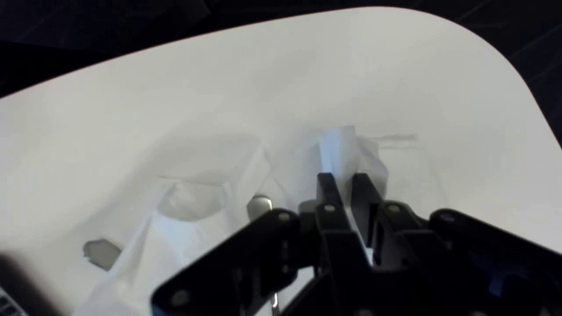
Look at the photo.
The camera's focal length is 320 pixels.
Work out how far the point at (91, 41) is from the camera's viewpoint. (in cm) 87.1
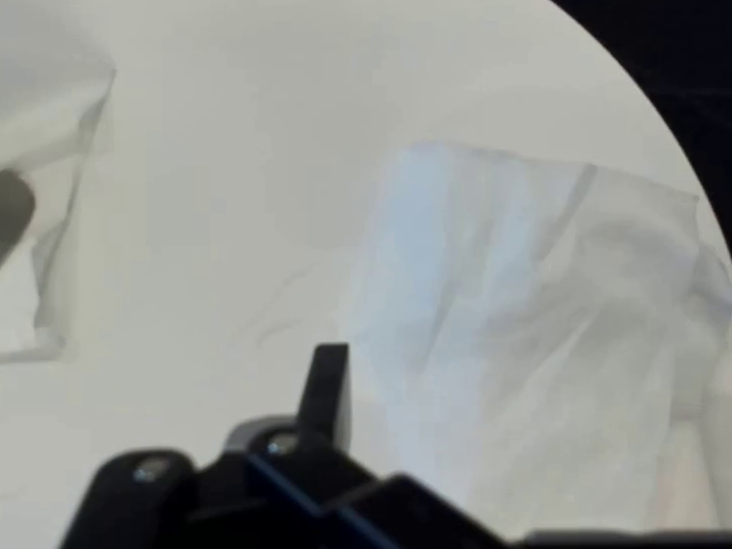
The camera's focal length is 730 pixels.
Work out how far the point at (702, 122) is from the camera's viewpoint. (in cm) 89.3
